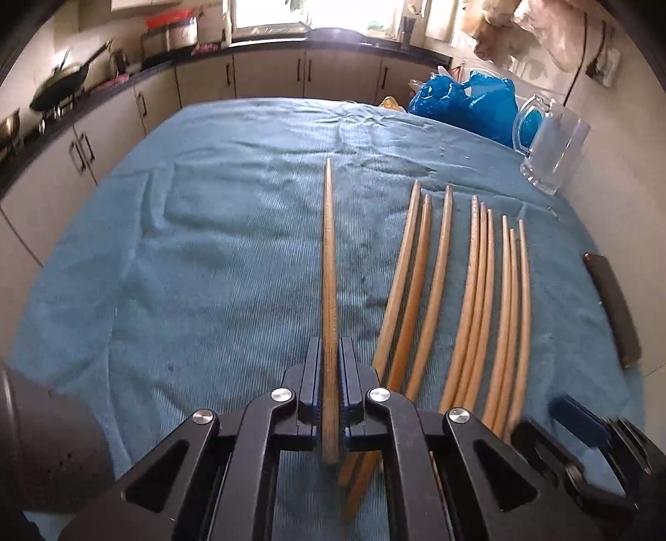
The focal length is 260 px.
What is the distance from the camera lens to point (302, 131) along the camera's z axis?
269mm

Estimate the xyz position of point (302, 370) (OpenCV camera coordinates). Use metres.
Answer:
(-0.011, 0.037, 0.097)

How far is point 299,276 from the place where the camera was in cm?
15.3

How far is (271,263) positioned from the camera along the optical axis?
0.514 ft

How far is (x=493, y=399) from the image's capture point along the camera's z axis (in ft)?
0.374

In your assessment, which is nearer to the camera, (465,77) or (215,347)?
(215,347)

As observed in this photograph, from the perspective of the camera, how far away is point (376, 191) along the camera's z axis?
0.210m

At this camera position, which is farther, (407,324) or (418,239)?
(418,239)

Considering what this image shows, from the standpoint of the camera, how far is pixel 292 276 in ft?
0.502

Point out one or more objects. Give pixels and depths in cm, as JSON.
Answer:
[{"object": "blue plastic bag", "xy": [466, 104], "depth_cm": 46.1}, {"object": "blue towel", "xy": [217, 258], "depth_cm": 15.5}, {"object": "single wooden chopstick", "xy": [330, 266], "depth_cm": 15.6}]

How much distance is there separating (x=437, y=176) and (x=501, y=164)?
18.1 centimetres

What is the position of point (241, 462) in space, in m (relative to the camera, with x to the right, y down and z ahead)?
(-0.022, 0.046, 0.048)

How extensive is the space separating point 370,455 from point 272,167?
0.234 m

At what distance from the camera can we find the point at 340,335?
0.134 metres

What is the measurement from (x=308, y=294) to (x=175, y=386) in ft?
0.303

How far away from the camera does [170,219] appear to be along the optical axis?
171 millimetres

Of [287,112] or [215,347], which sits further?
[287,112]

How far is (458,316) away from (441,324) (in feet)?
0.049
